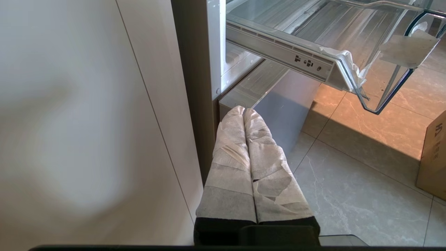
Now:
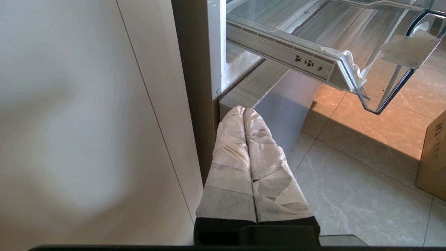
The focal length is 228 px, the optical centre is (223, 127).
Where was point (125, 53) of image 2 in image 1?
[125, 53]
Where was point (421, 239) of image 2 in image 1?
[421, 239]
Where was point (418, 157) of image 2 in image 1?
[418, 157]
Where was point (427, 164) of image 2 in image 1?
[426, 164]
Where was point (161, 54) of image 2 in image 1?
[161, 55]
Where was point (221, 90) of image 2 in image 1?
[221, 90]
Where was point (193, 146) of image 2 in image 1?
[193, 146]
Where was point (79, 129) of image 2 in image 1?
[79, 129]
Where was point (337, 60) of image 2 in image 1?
[336, 60]
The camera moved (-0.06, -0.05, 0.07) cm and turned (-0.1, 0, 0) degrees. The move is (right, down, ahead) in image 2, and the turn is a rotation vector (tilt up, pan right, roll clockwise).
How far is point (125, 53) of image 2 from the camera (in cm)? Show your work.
Same point in image 1: (125, 53)
Lens distortion: small
With the camera's turn undone = (125, 53) rotated by (0.1, 0, 0) degrees = (125, 53)
Parallax in x = 125 - 125 = 0 px, too small to triangulate
Estimated depth ≈ 22.3 cm
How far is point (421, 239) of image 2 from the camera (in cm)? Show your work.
Same point in image 1: (421, 239)
Lens distortion: small
With the camera's turn undone = (421, 239) rotated by (0.1, 0, 0) degrees = (421, 239)
Parallax in x = 421 - 421 = 0 px, too small to triangulate
Estimated depth ≈ 98.3 cm
